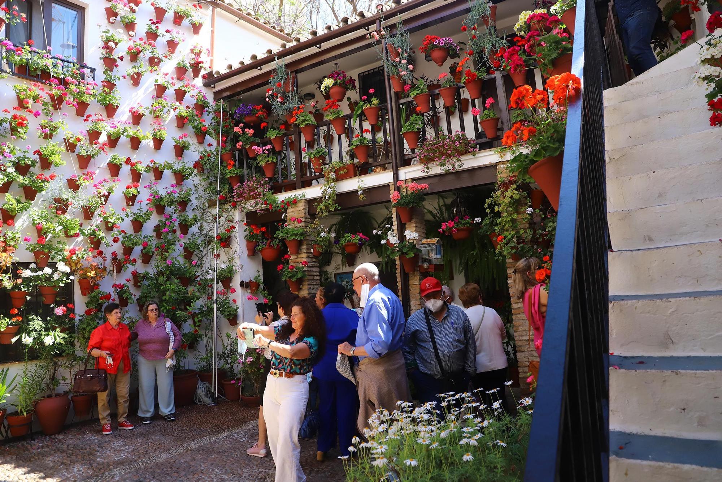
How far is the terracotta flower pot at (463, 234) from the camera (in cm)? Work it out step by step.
Edges: (451, 234), (470, 232)
Real size ≈ 31.4 cm
Apparent size = √((470 - 451)² + (234 - 232)²) = 19 px
Focal length ≈ 490 px
Depth = focal length × real size / apparent size = 490 × 31.4 / 19 = 809.8 cm
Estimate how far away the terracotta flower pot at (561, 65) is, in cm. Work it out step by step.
Edges: (547, 70), (571, 64)
Real size ≈ 28.8 cm
Apparent size = √((571 - 547)² + (70 - 64)²) = 25 px
Depth = focal length × real size / apparent size = 490 × 28.8 / 25 = 564.5 cm
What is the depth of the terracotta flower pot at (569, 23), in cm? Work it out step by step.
Edges: (573, 6), (571, 35)
Real size ≈ 34.1 cm
Apparent size = √((573 - 571)² + (35 - 6)²) = 29 px
Depth = focal length × real size / apparent size = 490 × 34.1 / 29 = 576.2 cm
